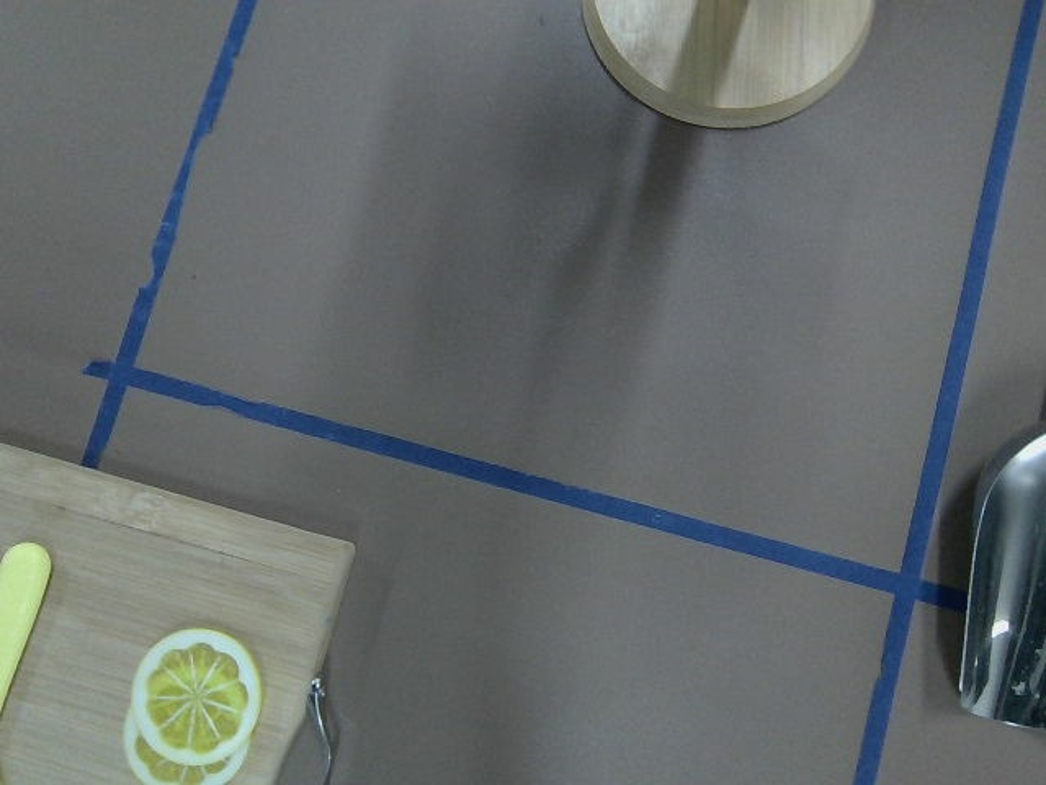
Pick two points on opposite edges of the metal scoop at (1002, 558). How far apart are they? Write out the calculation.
True size ≈ 12.5 cm
Edges: (1002, 447), (1002, 720)
Size in the image = 720 − 447 = 273 px
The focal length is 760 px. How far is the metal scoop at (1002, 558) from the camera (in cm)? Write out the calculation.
Distance from the camera = focal length × true size / size in the image = 760 × 12.5 / 273 = 34.8 cm
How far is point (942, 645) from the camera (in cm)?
35.8
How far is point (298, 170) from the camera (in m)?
0.389
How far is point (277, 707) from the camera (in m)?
0.342
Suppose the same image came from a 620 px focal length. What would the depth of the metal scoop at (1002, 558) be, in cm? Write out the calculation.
Distance from the camera = focal length × true size / size in the image = 620 × 12.5 / 273 = 28.4 cm
